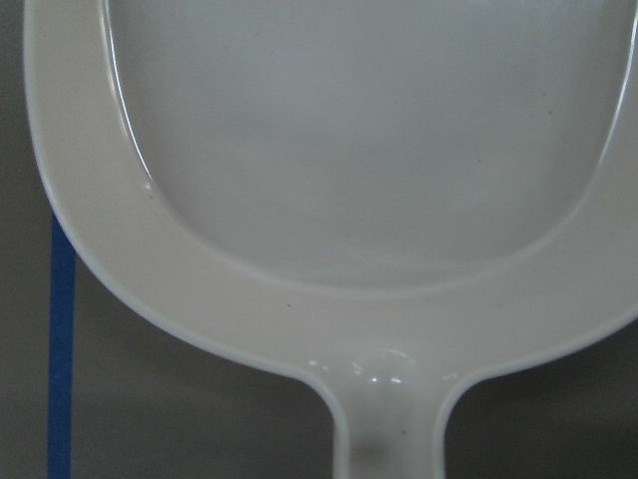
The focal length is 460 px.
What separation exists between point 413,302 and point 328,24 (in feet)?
0.38

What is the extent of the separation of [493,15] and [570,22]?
0.100 feet

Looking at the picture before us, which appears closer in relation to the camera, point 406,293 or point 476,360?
point 476,360

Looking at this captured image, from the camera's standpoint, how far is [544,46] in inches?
7.14

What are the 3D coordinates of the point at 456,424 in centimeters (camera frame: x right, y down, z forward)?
(5.8, 7.7, 19.6)

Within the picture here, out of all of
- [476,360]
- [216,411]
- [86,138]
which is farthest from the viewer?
[216,411]

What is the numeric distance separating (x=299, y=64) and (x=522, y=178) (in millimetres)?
100

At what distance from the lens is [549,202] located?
0.613 ft

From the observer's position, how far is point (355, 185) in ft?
0.61

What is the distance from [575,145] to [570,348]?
9.4 cm

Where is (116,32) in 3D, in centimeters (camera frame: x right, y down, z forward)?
(-7.9, -8.2, 18.1)

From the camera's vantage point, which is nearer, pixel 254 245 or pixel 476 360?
pixel 476 360

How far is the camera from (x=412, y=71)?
0.599 ft

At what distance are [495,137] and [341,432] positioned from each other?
126 mm

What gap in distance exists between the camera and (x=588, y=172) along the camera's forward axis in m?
0.19

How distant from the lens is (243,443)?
19.7 cm

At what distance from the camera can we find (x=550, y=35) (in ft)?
0.59

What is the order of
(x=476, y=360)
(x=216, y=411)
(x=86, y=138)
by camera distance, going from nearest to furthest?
(x=476, y=360)
(x=86, y=138)
(x=216, y=411)

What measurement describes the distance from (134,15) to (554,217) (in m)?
0.18

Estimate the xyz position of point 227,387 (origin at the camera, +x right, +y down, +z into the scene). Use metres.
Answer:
(-0.039, 0.061, 0.195)

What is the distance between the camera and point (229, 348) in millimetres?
136

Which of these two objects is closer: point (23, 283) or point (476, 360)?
point (476, 360)

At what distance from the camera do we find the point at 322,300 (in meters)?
0.18
